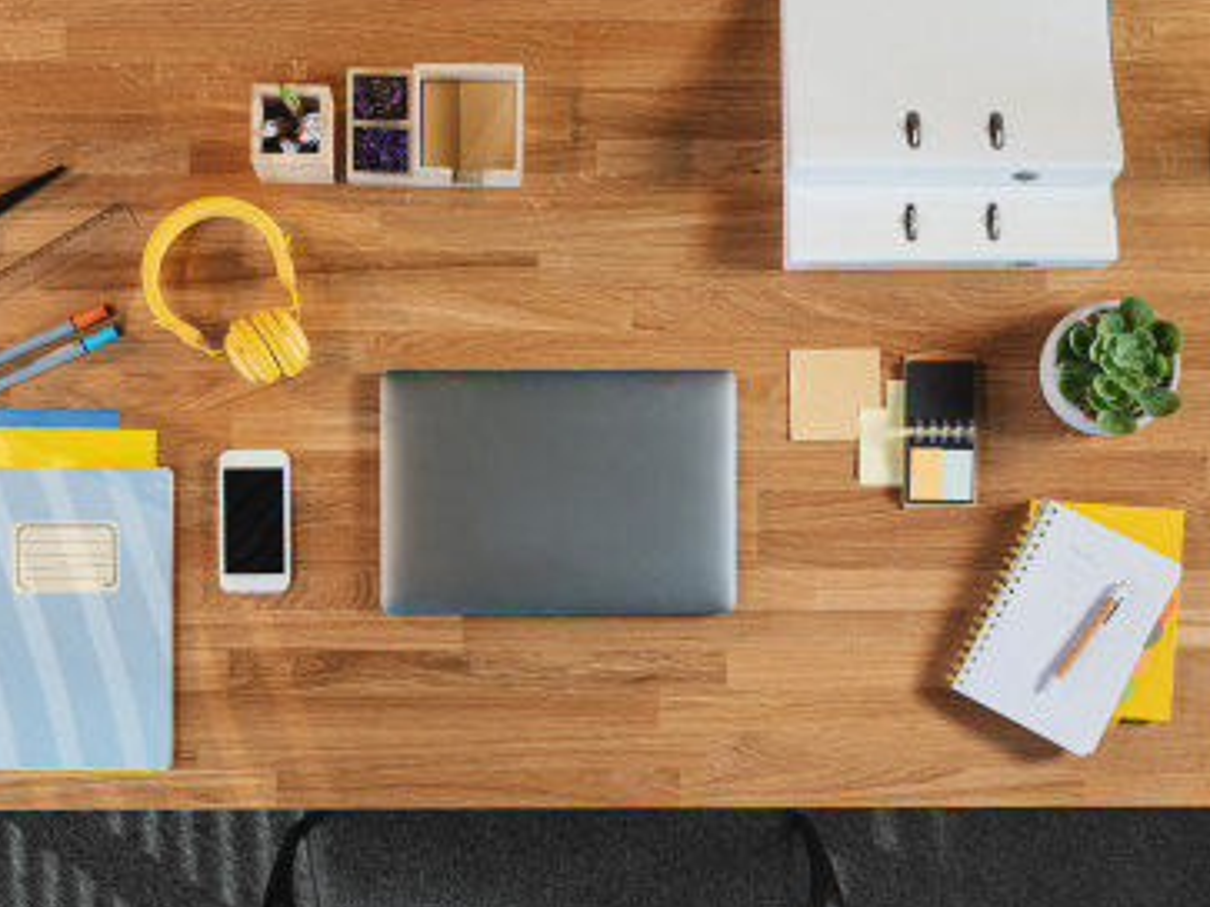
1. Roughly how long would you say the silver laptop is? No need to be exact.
0.3 m
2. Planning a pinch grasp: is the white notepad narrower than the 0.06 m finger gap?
No
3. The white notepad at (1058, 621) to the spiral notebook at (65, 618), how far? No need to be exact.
1.0 m
